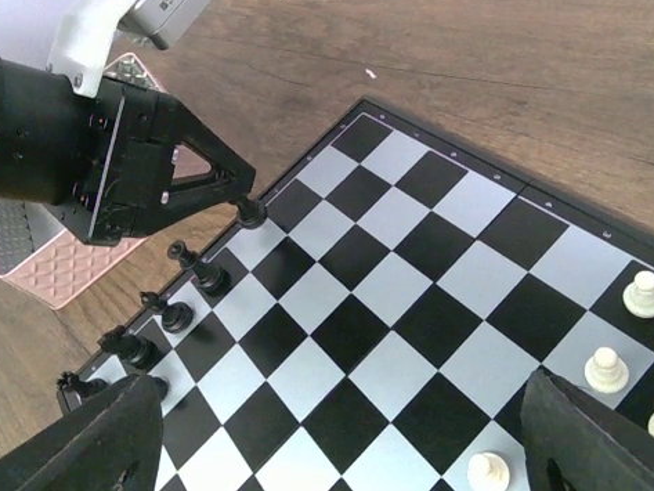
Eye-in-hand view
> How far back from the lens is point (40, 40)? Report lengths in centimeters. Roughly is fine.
63 centimeters
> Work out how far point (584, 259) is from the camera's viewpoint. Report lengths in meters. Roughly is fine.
0.25 meters
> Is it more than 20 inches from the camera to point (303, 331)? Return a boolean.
false
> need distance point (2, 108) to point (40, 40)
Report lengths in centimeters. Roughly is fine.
53 centimeters
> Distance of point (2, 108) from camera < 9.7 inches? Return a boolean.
true
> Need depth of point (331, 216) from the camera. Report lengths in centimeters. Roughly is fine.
32 centimeters
